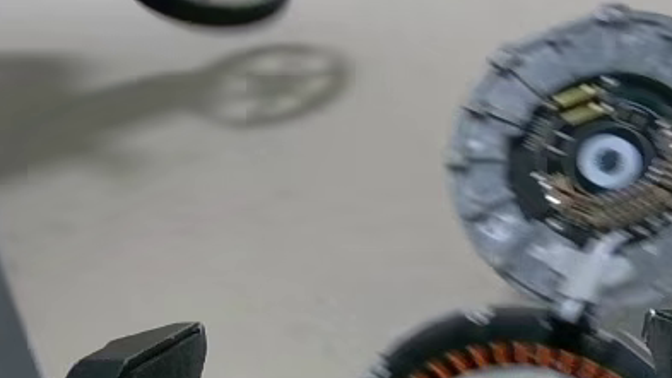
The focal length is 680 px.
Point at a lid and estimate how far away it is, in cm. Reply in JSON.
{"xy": [619, 156], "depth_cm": 19.2}
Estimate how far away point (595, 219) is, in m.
0.189
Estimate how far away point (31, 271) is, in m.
0.238
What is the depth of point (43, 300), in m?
0.227
